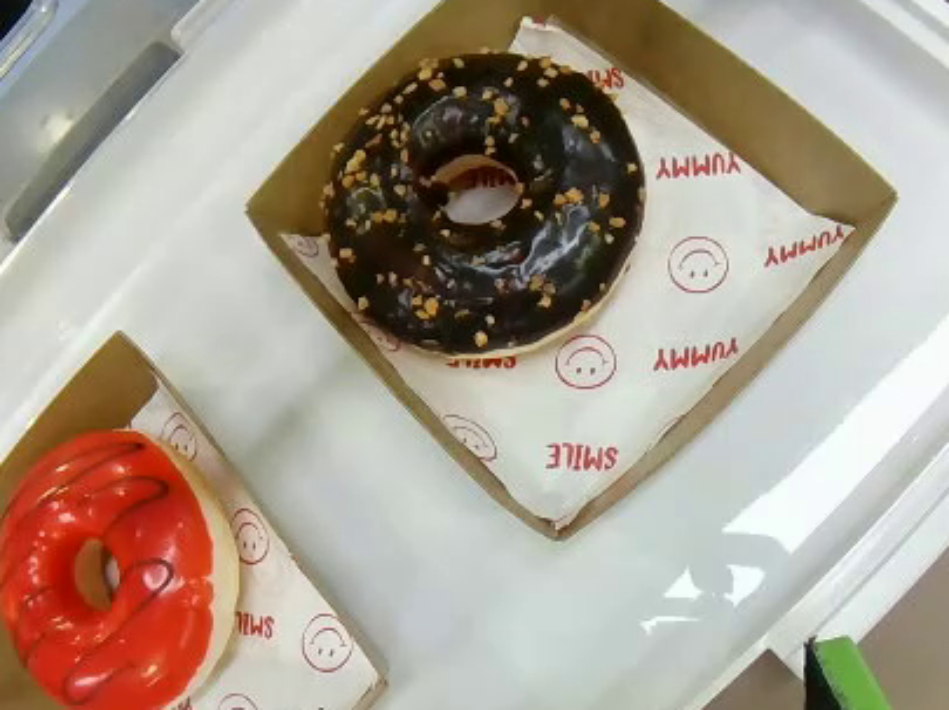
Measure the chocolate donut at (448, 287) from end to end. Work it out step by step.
Actual span ≈ 9.2 cm
Edge pixels: (330, 225), (643, 180)
Apparent span = √((643 − 330)² + (225 − 180)²) = 316 px
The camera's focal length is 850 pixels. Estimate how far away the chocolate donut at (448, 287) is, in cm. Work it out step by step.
Depth = focal length × actual span / apparent span = 850 × 9.2 / 316 = 24.7 cm
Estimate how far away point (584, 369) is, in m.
0.246
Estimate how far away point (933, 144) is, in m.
0.239
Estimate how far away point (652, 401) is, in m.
0.243
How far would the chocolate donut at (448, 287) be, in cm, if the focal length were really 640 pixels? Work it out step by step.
Depth = focal length × actual span / apparent span = 640 × 9.2 / 316 = 18.6 cm
